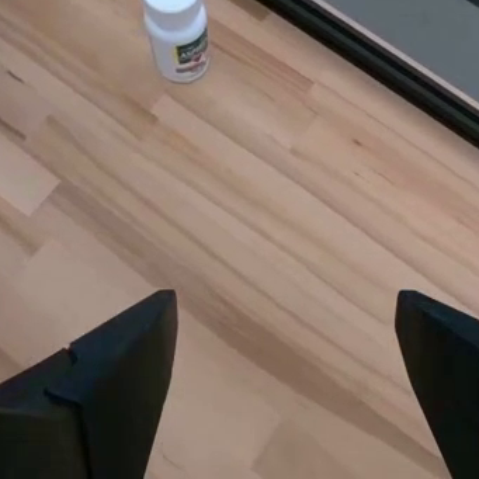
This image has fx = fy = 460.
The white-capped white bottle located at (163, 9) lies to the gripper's left.
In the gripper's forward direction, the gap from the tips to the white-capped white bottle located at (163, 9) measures 27.5 centimetres.
